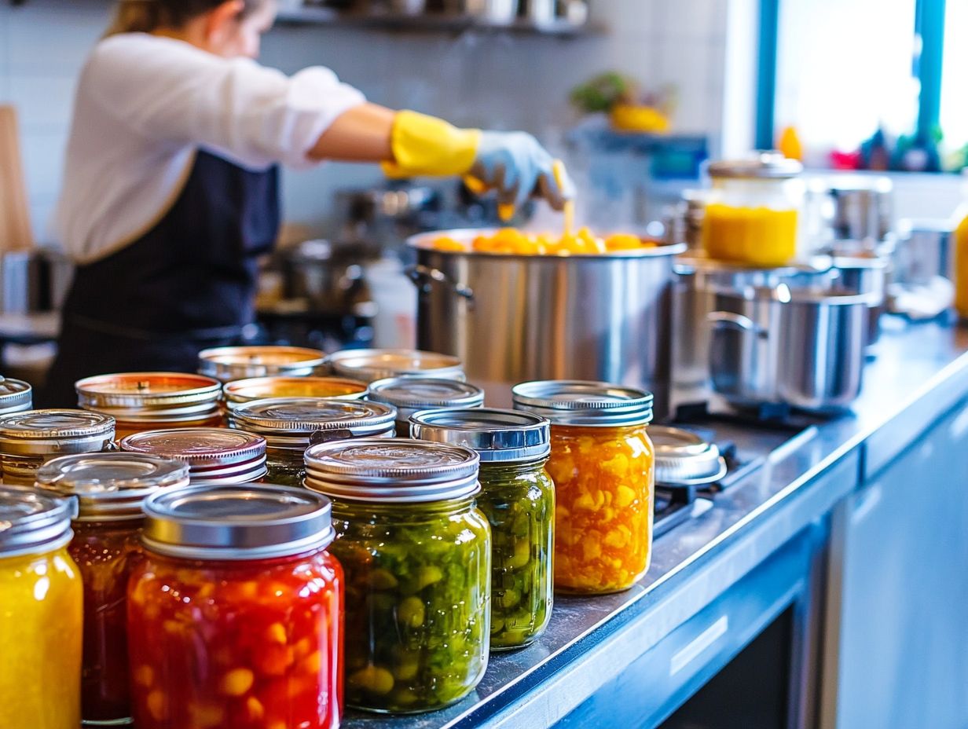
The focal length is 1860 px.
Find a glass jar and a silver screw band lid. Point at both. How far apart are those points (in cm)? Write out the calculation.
Glass jar: pixel (408, 569), depth: about 92.6 cm
Silver screw band lid: pixel (237, 521), depth: about 86.3 cm
Offset across the image: about 8.2 cm
Depth offset = 92.6 - 86.3 = 6.3 cm
Total distance = sqrt(offset across the image^2 + depth offset^2) = sqrt(8.2^2 + 6.3^2) = 10.3 cm
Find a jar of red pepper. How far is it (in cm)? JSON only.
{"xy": [107, 562], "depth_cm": 90.6}
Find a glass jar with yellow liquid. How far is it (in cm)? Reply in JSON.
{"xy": [754, 210], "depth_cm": 188.9}
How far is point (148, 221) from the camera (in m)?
2.08
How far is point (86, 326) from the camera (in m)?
2.13
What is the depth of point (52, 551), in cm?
85.6
